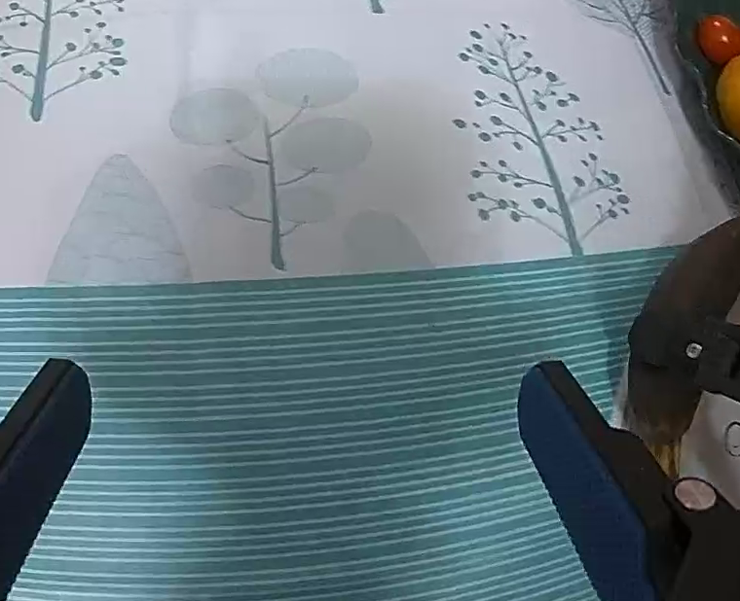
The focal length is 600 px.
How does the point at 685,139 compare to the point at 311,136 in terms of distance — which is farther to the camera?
the point at 685,139

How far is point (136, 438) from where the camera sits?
19.2 centimetres

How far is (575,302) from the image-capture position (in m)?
0.243

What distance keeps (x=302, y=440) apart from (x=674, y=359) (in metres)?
0.133

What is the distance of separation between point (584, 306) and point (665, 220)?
0.071m

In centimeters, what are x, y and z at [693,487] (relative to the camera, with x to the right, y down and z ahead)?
(5.1, 3.1, 8.1)

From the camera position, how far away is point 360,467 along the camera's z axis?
206mm

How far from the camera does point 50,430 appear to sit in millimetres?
93

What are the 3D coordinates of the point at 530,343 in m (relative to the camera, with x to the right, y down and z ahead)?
(0.064, 0.018, 0.233)

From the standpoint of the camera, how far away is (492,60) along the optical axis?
271 mm

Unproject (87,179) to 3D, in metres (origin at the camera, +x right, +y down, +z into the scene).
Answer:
(-0.111, -0.046, 0.213)

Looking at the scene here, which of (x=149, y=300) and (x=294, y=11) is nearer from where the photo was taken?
(x=149, y=300)

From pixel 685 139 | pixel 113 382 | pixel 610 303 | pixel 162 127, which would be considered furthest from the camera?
pixel 685 139

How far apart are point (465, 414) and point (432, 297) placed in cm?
4.7

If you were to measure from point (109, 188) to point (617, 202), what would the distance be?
22.4 cm

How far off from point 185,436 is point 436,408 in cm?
9.0

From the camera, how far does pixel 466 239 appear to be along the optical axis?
240mm

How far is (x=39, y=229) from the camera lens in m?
0.203

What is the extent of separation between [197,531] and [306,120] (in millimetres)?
167

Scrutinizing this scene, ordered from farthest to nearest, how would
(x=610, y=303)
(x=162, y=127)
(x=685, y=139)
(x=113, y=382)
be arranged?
(x=685, y=139) → (x=610, y=303) → (x=162, y=127) → (x=113, y=382)

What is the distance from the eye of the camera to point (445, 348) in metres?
0.225

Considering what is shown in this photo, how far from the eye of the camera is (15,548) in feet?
0.250
